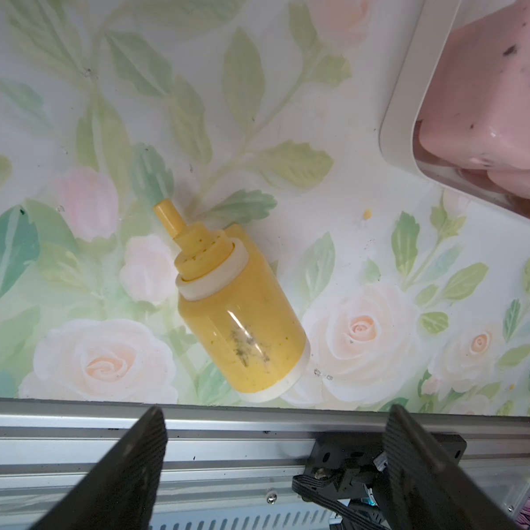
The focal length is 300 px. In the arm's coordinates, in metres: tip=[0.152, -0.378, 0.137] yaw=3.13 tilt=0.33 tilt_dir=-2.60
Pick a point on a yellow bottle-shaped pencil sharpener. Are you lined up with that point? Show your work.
Yellow bottle-shaped pencil sharpener: at (236, 312)
Where the gripper would land: (253, 351)
Error right in the picture: about -0.006 m
Error up in the picture: about 0.019 m
Picture right, in the arm's axes = (cos(yaw), sin(yaw)) = (cos(3.13), sin(3.13)) = (-1.000, 0.012)
Picture up, in the arm's axes = (-sin(yaw), cos(yaw)) = (-0.012, -1.000)
Move = error right * picture right + error up * picture up = -0.006 * (-1.000, 0.012) + 0.019 * (-0.012, -1.000) = (0.006, -0.019) m
Target = tip + move = (0.152, -0.378) + (0.006, -0.019) = (0.158, -0.397) m
Distance to move = sqrt(0.006^2 + (-0.019)^2) = 0.01992 m
Lined up (within 0.02 m)? 0.01992 < 0.02, so yes
